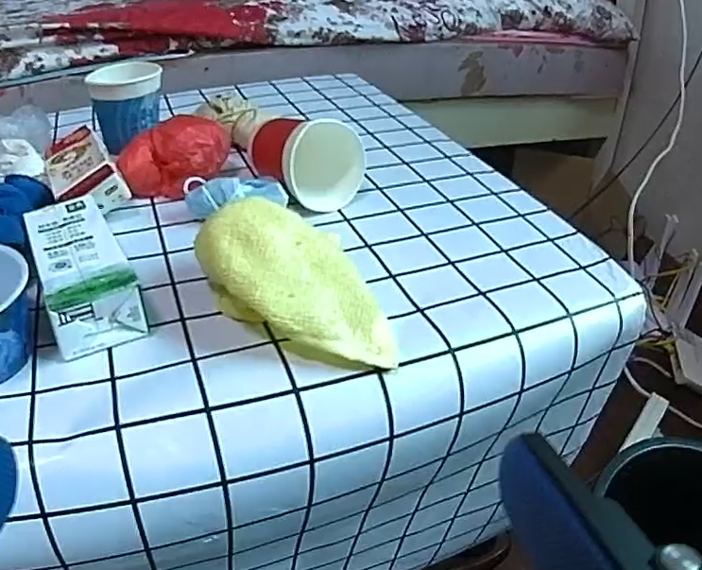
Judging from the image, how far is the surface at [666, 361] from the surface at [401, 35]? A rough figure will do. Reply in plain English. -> Somewhere around 75 centimeters.
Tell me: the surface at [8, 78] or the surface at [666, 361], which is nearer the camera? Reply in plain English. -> Going with the surface at [8, 78].
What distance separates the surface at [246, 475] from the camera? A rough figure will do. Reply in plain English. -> Estimated at 27 centimeters.
